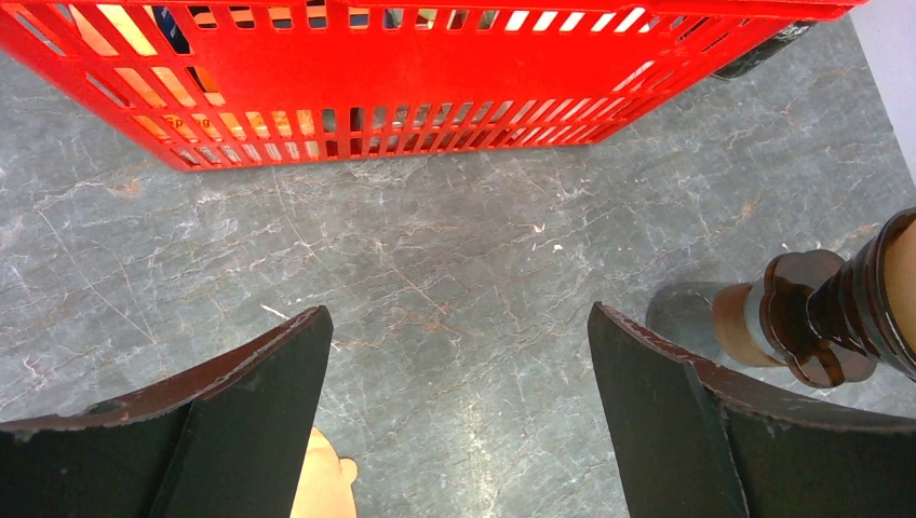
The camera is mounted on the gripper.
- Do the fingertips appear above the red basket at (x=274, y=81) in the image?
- No.
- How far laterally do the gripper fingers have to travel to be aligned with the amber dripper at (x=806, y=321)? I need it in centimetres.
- In the left-right direction, the amber dripper at (x=806, y=321) is displaced from the claw by 22.9 centimetres right.
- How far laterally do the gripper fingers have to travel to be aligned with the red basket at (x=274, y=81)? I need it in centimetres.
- In the left-right direction, the red basket at (x=274, y=81) is displaced from the claw by 10.0 centimetres left.
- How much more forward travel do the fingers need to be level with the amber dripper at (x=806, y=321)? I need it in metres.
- The approach-axis offset between the TCP and the amber dripper at (x=806, y=321) is 0.083 metres.
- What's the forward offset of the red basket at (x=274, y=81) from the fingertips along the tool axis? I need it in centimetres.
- The along-axis distance from the fingertips to the red basket at (x=274, y=81) works out to 15.2 centimetres.
